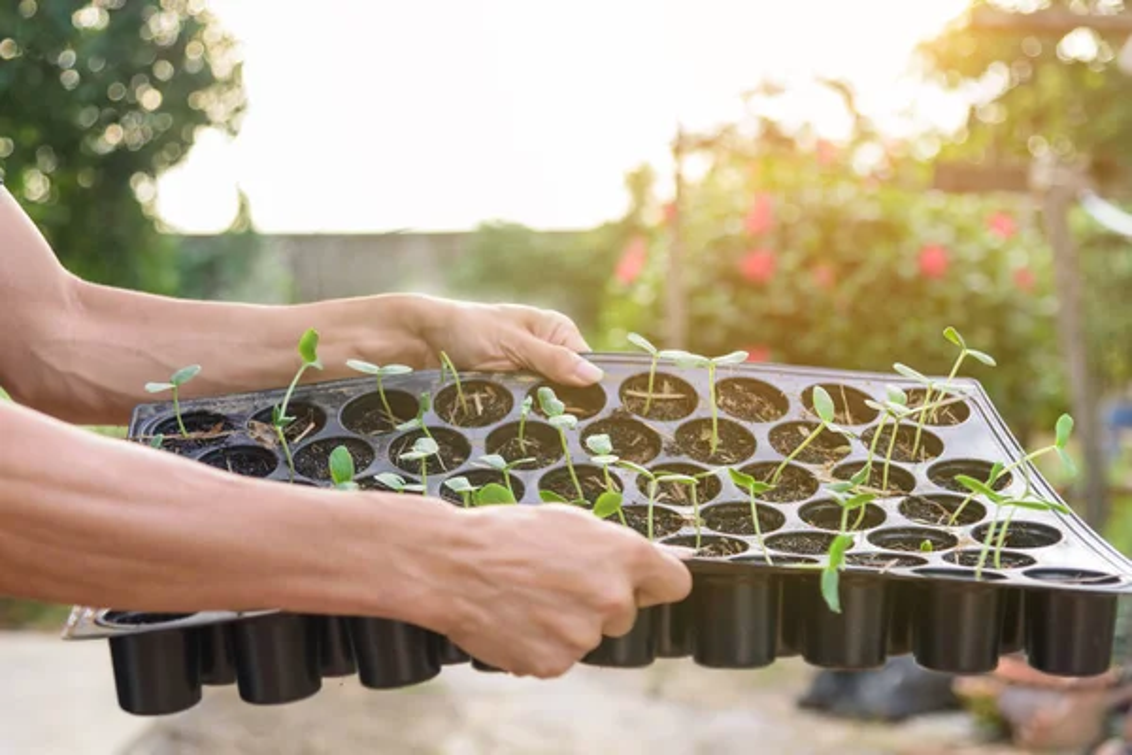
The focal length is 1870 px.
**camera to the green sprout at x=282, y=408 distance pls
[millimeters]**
816

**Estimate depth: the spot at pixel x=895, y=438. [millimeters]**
826

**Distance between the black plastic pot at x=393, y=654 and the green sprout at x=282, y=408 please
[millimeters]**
158

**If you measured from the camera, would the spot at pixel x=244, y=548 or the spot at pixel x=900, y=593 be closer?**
spot at pixel x=244, y=548

